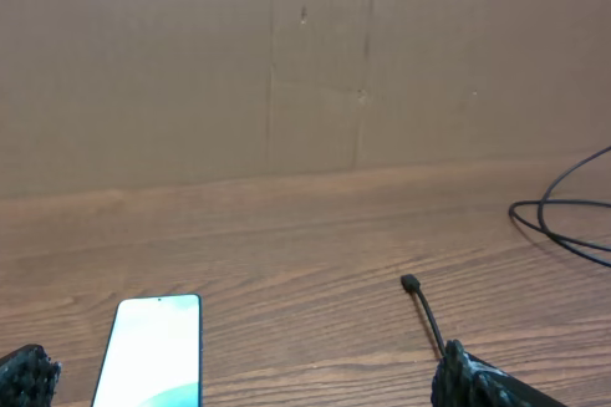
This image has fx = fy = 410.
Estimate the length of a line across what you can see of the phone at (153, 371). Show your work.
Actual size ≈ 7.3 cm
Edge pixels: (101, 371), (199, 371)
Apparent size = 199 - 101 = 98 px
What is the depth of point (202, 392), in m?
0.292
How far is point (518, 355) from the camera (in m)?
0.318
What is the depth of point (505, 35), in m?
0.615
